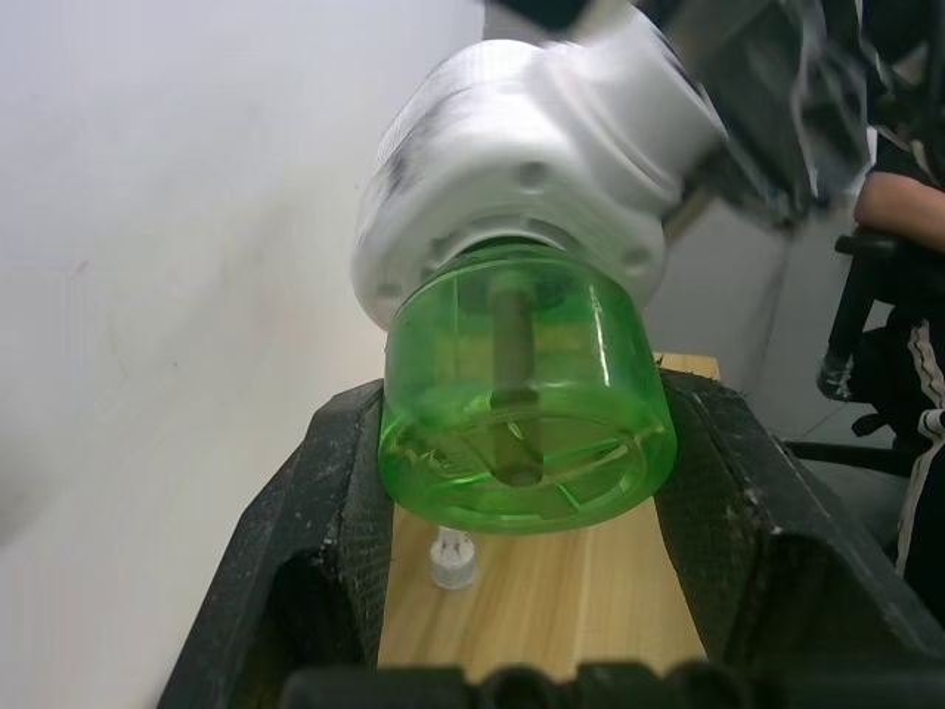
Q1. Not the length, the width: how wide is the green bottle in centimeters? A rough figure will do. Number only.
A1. 4

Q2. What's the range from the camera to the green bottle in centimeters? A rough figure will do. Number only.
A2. 8

